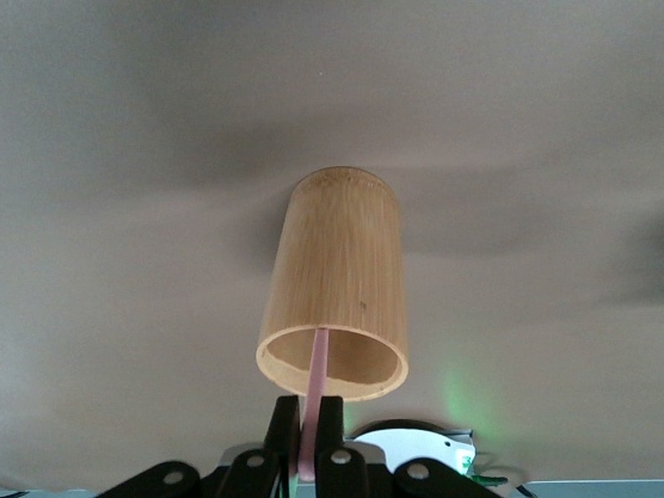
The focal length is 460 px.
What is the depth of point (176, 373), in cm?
52.3
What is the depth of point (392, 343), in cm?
23.0
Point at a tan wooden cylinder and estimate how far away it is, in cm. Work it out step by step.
Pixel: (339, 277)
Opposite edges: (271, 284), (403, 284)
Apparent span = 403 - 271 = 132 px
Physical span ≈ 7.5 cm
Distance = focal length × physical span / apparent span = 460 × 7.5 / 132 = 26.1 cm
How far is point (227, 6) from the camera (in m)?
0.237
